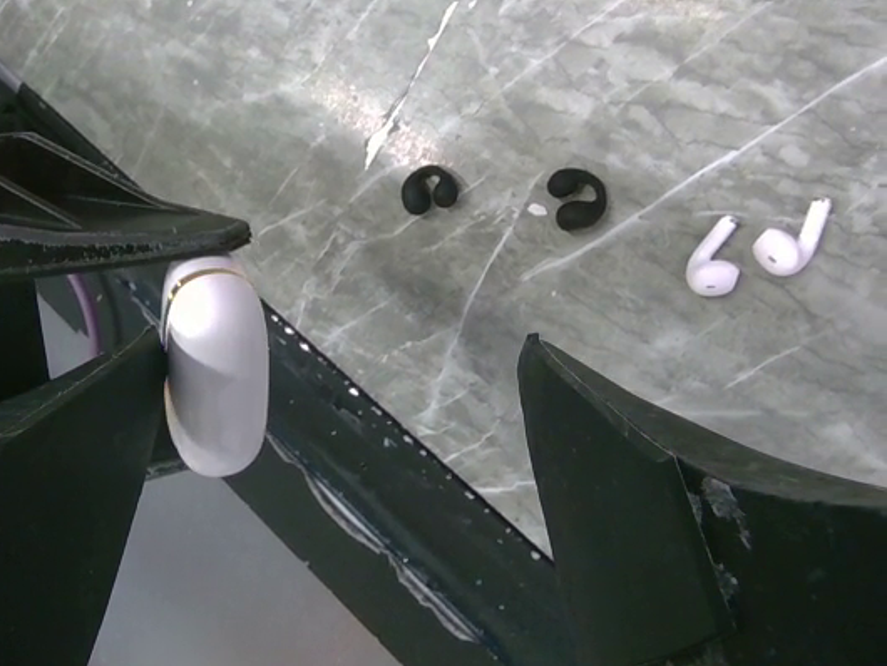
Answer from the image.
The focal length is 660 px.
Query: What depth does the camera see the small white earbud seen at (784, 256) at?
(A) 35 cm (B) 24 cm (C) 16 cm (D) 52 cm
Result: B
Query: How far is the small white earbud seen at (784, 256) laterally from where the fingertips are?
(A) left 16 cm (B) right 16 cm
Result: B
